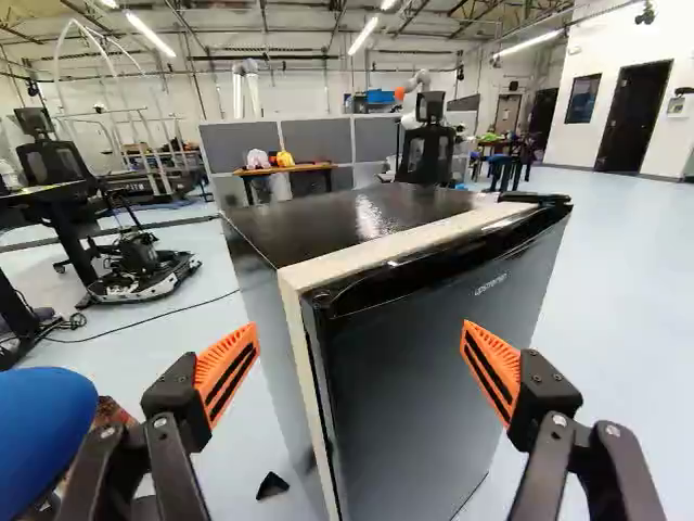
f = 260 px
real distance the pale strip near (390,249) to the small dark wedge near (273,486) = 84.2 centimeters
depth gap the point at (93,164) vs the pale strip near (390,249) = 501.3 centimeters
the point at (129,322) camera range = 151.4 centimeters
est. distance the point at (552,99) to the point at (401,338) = 912.4 centimeters
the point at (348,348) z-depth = 21.1 centimeters
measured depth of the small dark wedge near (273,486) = 73.6 centimeters
